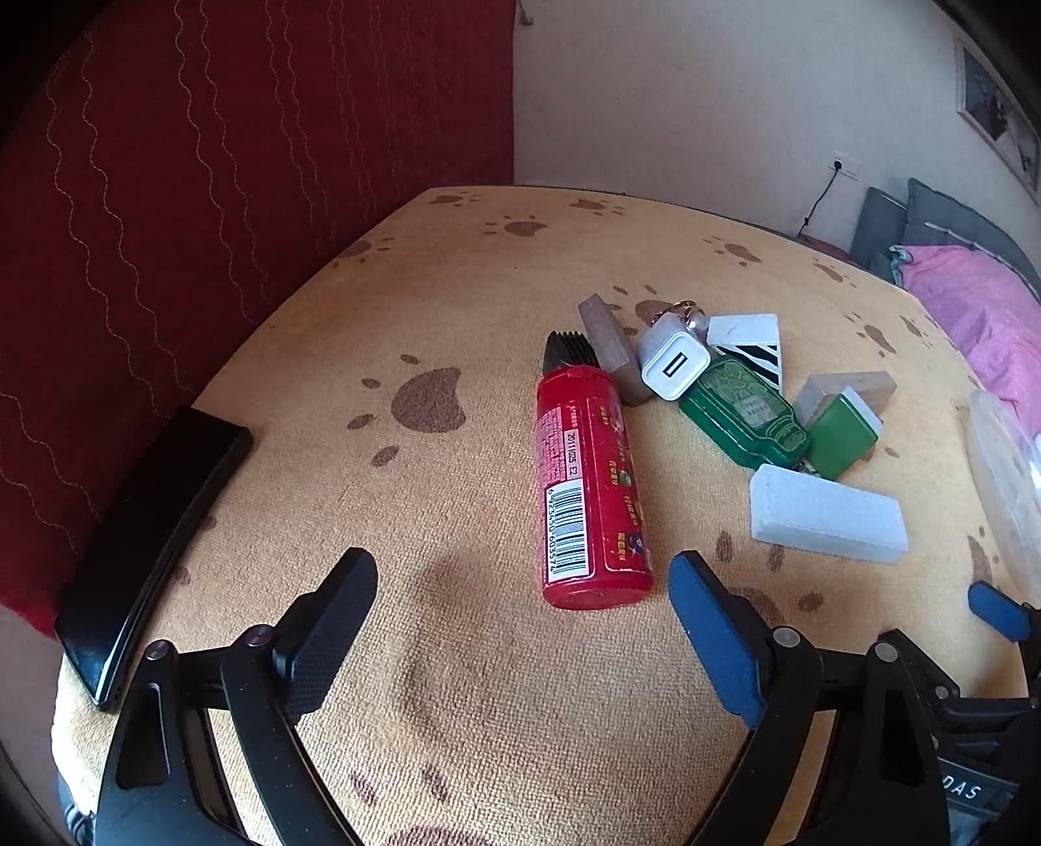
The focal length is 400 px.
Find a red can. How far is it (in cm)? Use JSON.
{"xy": [598, 562], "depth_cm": 10.8}
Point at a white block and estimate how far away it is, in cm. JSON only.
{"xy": [797, 509], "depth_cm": 13.2}
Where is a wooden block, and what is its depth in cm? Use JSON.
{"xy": [605, 333], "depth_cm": 18.1}
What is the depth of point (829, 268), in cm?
35.0
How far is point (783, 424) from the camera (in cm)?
15.6
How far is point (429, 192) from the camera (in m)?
0.44
